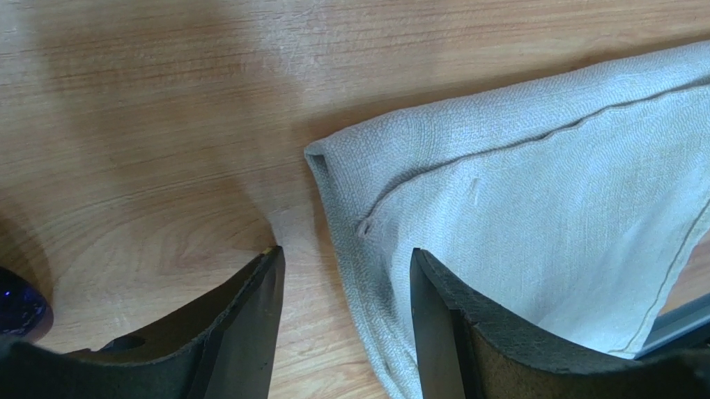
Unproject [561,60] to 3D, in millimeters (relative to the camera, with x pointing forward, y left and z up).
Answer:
(165, -75, 51)

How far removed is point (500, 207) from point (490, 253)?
25 mm

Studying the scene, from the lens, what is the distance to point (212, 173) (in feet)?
0.42

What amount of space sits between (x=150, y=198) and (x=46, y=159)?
26mm

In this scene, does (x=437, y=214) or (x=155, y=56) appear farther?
(x=437, y=214)

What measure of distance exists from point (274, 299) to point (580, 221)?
16.5 centimetres

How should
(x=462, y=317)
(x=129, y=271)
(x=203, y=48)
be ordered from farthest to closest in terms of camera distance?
(x=129, y=271) → (x=203, y=48) → (x=462, y=317)

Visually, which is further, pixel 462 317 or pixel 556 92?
pixel 556 92

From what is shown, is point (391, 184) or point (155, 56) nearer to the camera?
point (155, 56)

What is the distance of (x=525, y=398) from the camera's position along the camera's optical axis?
0.175 ft

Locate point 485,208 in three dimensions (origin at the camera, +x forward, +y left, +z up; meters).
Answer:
(0.184, -0.053, -0.004)

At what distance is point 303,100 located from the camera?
0.13 m

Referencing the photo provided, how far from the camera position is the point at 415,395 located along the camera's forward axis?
0.724ft

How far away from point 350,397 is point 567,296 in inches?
5.27

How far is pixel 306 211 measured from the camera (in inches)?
5.92

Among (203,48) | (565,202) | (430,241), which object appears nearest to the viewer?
(203,48)

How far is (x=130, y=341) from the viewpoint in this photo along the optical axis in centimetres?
7.2

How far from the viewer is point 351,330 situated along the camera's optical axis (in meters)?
0.19

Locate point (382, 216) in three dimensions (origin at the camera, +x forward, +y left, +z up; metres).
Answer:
(0.158, -0.010, -0.006)

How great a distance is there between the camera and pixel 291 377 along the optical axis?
7.60 inches

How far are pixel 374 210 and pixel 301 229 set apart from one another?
0.03 metres

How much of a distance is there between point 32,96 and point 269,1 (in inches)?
2.31

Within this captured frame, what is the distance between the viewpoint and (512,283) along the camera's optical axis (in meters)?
0.22
